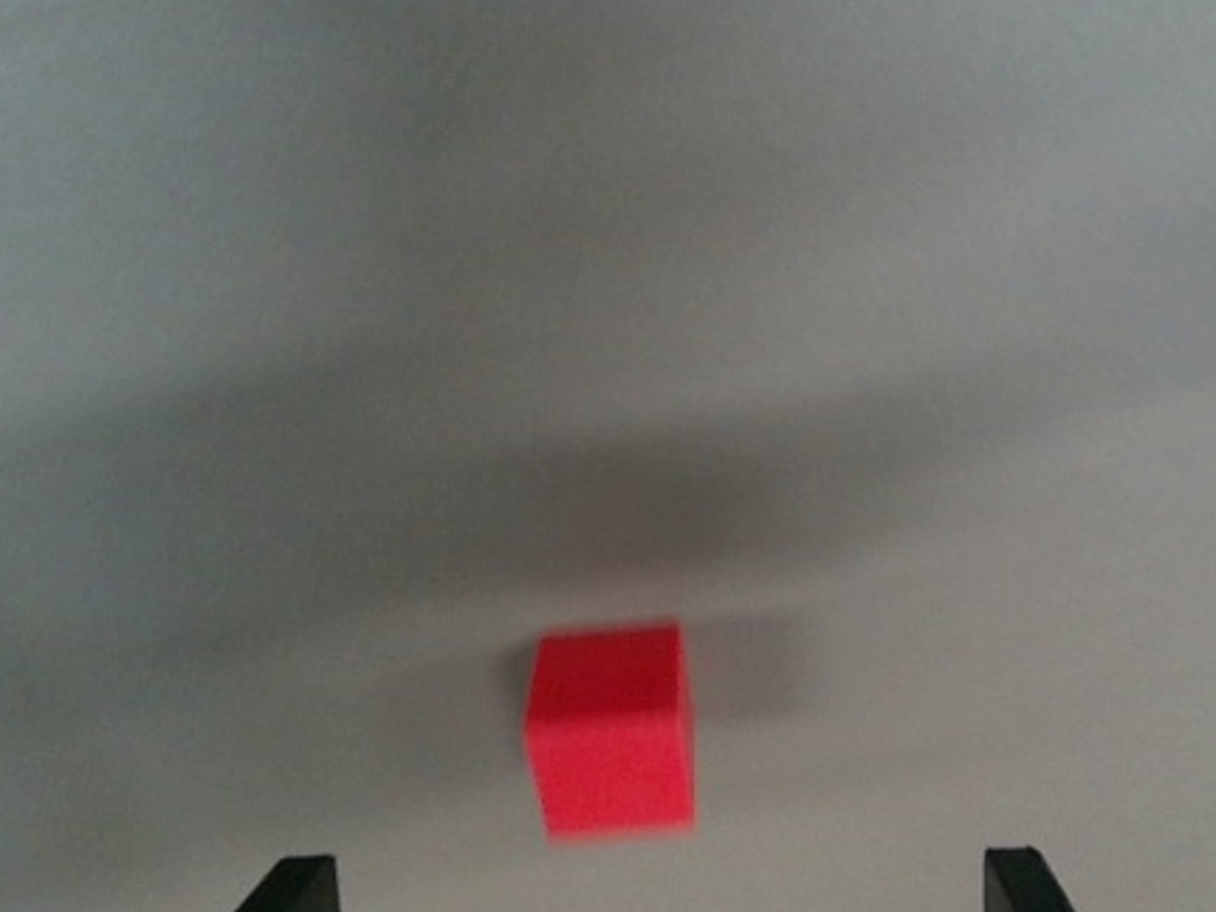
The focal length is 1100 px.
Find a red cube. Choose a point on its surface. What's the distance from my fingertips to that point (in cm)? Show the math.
Where the fingertips would meet: pixel (665, 870), depth: about 16.4 cm
Red cube: pixel (608, 724), depth: about 23.7 cm
Ahead = object depth - fingertip depth = 23.7 - 16.4 = 7.3 cm
Right of the fingertips: about -1.7 cm
Down from the fingertips: about -0.5 cm
Distance = sqrt(ahead^2 + right^2 + down^2) = sqrt(7.3^2 + (-1.7)^2 + (-0.5)^2) = 7.5 cm
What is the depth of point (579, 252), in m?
0.217
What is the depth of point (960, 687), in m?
0.274
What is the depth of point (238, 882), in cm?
30.0
